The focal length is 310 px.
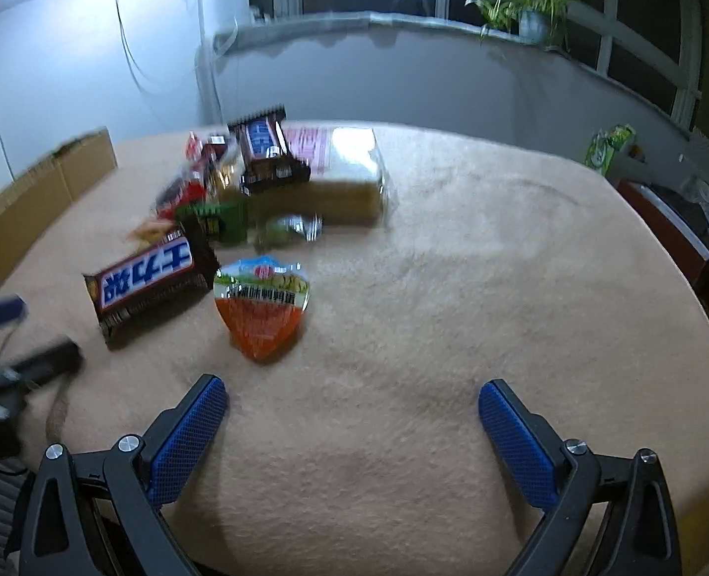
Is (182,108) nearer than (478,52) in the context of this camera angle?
No

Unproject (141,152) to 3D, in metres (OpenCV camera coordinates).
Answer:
(-0.310, -0.200, 0.337)

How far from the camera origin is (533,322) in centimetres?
13.5

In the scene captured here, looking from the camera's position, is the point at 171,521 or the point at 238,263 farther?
the point at 238,263

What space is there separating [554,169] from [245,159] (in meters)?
0.336

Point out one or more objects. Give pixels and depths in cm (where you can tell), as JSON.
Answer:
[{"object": "clear-wrapped pale cake block", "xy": [348, 177]}, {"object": "orange triangular packet", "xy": [262, 304], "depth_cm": 12.3}, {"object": "open cardboard box", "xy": [40, 192]}, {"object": "potted plant", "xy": [532, 8]}, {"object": "green packet", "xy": [609, 144]}]

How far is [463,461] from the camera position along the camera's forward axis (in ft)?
0.303

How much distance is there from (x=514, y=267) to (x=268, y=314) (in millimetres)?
139

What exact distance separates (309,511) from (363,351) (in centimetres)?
6.8

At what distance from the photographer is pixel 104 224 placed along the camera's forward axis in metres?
0.203

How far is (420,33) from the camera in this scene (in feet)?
1.727

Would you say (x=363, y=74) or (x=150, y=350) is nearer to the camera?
(x=150, y=350)

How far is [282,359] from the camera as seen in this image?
0.400 ft

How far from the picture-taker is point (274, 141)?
166 millimetres

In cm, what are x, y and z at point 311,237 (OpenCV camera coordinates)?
(-2.4, -2.8, 16.7)

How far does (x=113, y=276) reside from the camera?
4.59 inches

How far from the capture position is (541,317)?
0.137m

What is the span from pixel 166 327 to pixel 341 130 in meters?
0.184
